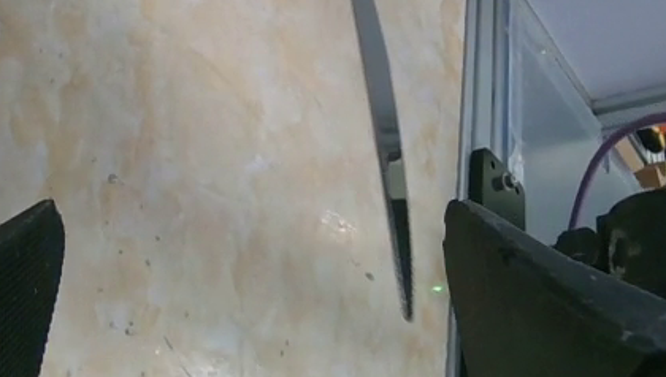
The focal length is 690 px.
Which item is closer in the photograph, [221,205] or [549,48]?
[221,205]

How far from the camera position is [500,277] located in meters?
0.119

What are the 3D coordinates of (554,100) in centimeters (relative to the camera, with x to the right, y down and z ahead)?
(20.3, -8.3, 66.0)

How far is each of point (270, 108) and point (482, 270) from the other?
203mm

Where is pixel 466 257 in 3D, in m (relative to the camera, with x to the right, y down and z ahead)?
(0.025, 0.013, 0.137)

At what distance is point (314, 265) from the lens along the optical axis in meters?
0.324

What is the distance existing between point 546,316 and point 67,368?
0.161 meters

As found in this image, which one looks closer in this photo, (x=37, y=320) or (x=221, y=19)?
(x=37, y=320)

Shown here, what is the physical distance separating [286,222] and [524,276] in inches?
8.21

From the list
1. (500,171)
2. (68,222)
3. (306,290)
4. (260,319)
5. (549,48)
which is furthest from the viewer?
(549,48)

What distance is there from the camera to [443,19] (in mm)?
497

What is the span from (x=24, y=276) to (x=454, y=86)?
410 millimetres

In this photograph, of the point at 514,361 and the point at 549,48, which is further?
the point at 549,48

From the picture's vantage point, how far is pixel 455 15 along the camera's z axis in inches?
20.36

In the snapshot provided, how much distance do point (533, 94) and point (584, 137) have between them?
5.39 inches

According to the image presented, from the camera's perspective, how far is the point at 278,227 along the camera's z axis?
0.306m

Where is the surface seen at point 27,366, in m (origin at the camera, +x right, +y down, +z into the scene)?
(-0.055, 0.032, 0.121)

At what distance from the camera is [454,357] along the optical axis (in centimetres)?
41.8

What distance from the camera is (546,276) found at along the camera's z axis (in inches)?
4.16

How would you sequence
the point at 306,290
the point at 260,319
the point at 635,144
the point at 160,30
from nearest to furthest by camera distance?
the point at 160,30, the point at 260,319, the point at 306,290, the point at 635,144

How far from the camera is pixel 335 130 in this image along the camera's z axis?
0.356m

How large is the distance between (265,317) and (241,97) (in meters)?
0.095

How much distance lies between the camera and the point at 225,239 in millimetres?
277
